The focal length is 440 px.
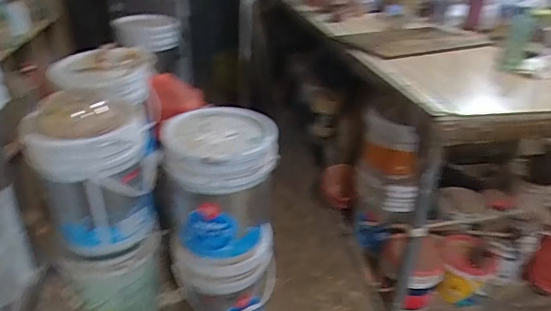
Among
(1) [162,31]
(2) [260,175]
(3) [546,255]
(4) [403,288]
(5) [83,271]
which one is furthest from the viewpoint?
(1) [162,31]

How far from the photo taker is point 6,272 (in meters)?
1.36

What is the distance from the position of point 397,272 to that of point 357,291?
300mm

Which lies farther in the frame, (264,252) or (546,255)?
(546,255)

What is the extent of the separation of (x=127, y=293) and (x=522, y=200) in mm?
1683

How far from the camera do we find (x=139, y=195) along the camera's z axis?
1283 mm

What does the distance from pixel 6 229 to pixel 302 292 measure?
1.04 metres

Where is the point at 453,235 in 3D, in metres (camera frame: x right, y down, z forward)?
(0.656, 0.295, 1.608)

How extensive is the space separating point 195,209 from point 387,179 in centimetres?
84.0

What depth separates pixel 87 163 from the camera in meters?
1.13

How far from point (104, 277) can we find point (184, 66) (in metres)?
1.74

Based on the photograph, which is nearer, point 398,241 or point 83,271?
point 83,271

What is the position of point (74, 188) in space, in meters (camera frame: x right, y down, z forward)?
(-0.533, 0.086, 1.158)

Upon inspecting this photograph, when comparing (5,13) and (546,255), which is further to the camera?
(5,13)

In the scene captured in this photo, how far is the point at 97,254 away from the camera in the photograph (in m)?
1.26

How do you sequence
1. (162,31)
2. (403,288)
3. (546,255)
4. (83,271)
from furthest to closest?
(162,31)
(546,255)
(403,288)
(83,271)

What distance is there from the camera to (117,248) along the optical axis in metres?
1.29

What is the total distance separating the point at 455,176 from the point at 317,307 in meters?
1.00

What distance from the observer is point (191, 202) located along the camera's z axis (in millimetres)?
1178

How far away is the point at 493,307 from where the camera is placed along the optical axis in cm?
158.7

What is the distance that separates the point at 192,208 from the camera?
47.01 inches

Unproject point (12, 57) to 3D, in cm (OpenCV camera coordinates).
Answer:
(-121.0, -45.2, 201.0)

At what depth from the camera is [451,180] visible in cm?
219.7
